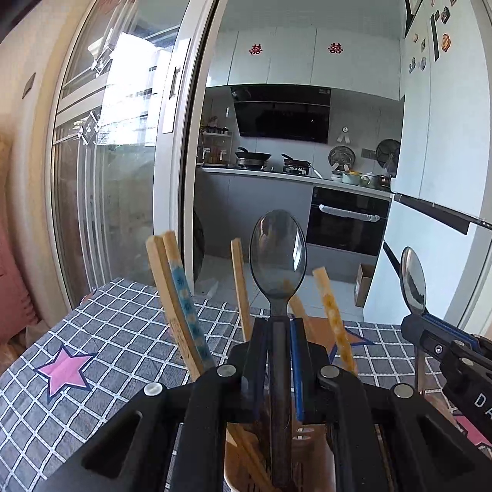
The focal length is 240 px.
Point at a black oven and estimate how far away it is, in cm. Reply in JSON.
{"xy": [349, 228], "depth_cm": 176.7}
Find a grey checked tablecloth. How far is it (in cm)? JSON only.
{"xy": [123, 340], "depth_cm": 31.5}
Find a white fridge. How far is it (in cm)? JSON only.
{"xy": [432, 193], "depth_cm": 64.3}
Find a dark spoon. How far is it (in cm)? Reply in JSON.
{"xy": [278, 259], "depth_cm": 13.0}
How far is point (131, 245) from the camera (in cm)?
59.2
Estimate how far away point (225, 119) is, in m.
2.091
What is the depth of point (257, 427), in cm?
11.7
